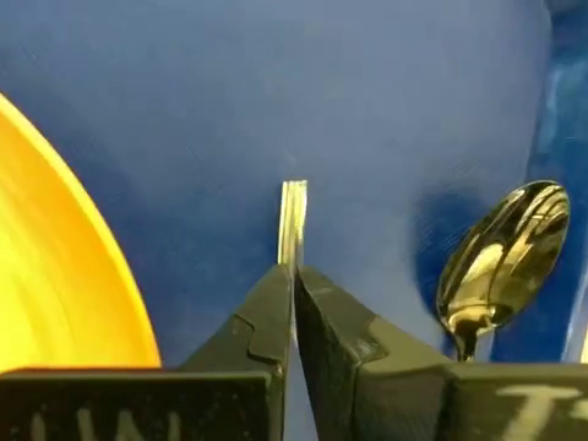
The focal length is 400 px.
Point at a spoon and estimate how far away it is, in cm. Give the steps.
Position in the image: (504, 265)
Edges: (442, 323), (567, 198)
Size in the image = √((567 − 442)² + (323 − 198)²) = 177 px
Physical size ≈ 6.2 cm
Depth = focal length × physical size / size in the image = 400 × 6.2 / 177 = 14.0 cm
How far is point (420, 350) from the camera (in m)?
0.063
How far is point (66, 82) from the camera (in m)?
0.132
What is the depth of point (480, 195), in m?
0.157
